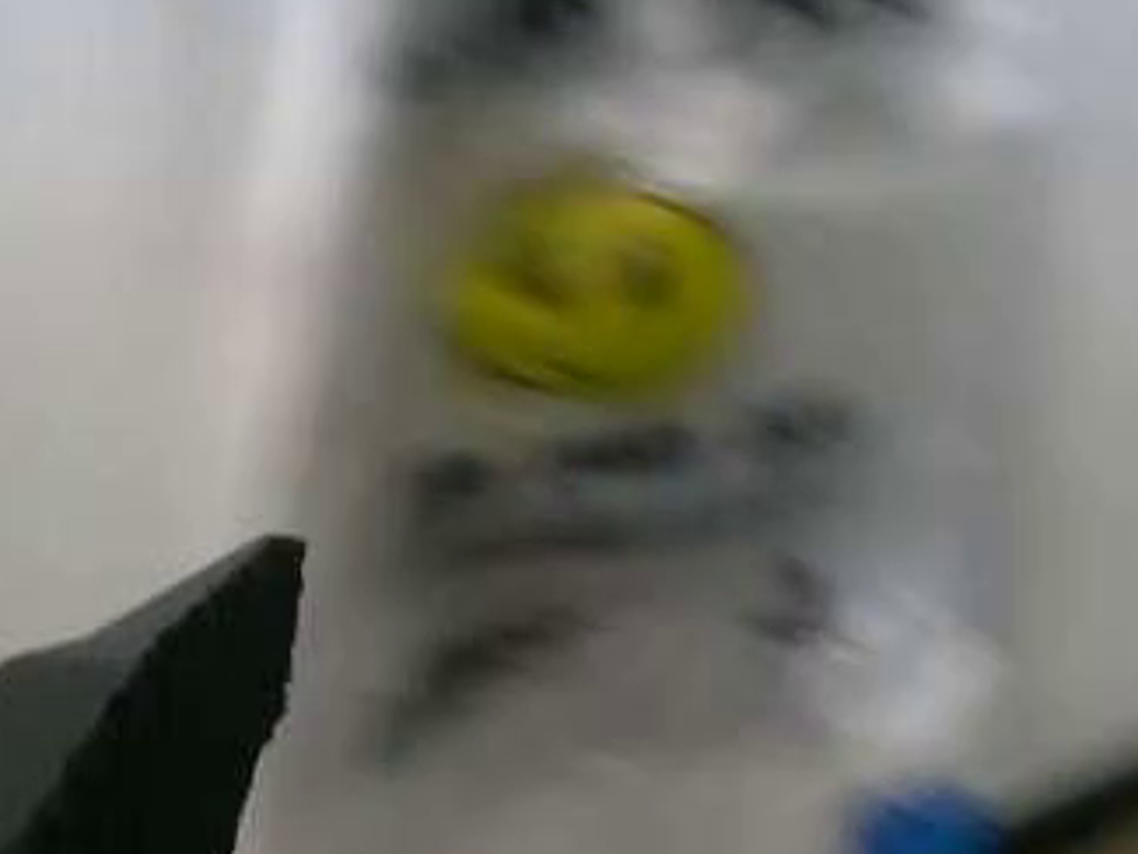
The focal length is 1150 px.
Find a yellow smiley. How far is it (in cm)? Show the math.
Pixel: (604, 292)
Opposite edges: (465, 248), (731, 337)
Apparent size = sqrt((731 - 465)^2 + (337 - 248)^2) = 280 px
Real size: about 10.3 cm
Depth = focal length * real size / apparent size = 1150 * 10.3 / 280 = 42.3 cm
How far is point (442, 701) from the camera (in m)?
0.47
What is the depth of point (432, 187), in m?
0.39
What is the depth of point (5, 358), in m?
0.37
